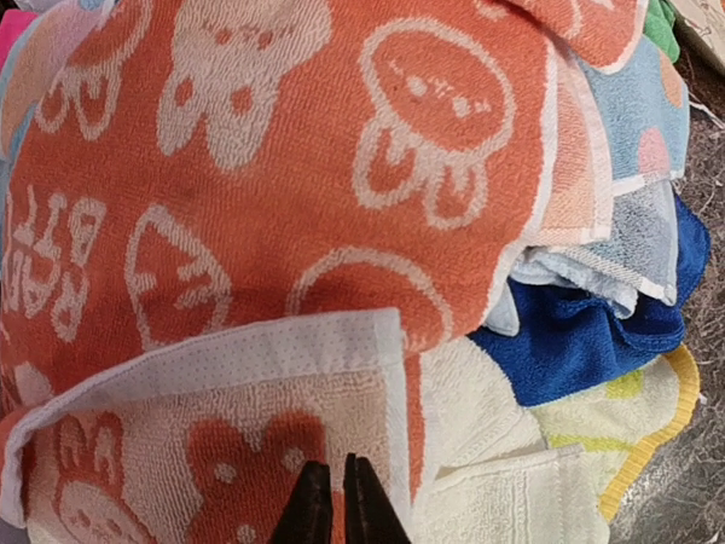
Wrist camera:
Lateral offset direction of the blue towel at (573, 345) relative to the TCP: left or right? right
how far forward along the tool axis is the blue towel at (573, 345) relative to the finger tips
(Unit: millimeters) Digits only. 56
